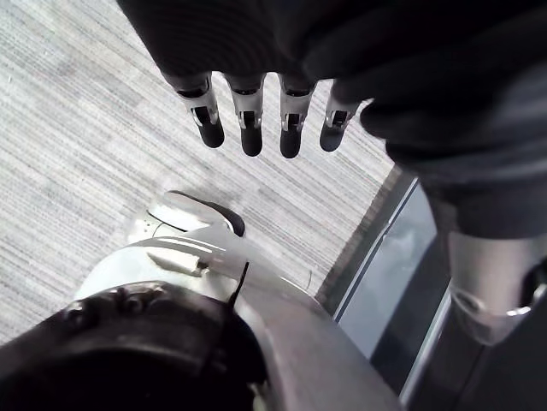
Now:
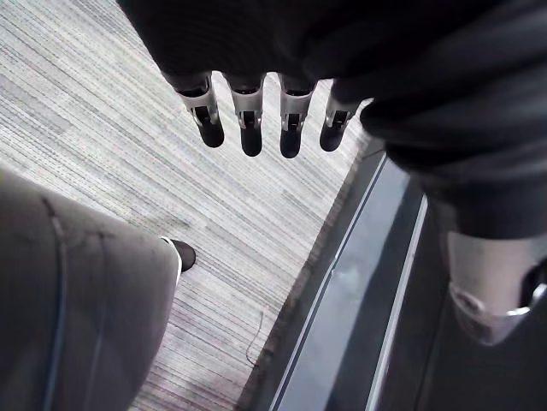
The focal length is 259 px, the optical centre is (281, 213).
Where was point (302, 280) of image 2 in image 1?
[353, 244]
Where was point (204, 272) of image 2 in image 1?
[257, 231]
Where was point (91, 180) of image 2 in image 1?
[160, 147]
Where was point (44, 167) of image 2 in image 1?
[123, 136]
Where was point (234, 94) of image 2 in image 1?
on the gripper
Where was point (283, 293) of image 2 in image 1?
[332, 255]
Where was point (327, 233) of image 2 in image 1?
[383, 197]
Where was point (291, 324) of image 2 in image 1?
[339, 284]
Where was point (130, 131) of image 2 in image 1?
hidden
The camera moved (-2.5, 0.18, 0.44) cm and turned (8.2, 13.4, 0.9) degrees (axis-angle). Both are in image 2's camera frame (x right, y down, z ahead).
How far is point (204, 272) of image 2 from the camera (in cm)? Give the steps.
Match in image 1: (257, 231)
Lens distortion: small
Corrected for the turn = (257, 231) rotated by (-8.2, -13.4, -0.9) degrees = (193, 272)
Parallax in x = 193 - 204 = -11 px
Pixels from centre = 193 - 281 = -88 px
Depth = (focal length * move right - pixels from centre * move ahead) / parallax = (259 * (-2.5) - (-88) * 0.44) / (-11) = (-647.5 - (-38.72)) / (-11) = -608.78 / (-11) = 55.3 cm
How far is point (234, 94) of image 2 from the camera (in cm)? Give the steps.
Match in image 1: it moves with the camera, so can't triangulate
Depth: about 13.3 cm
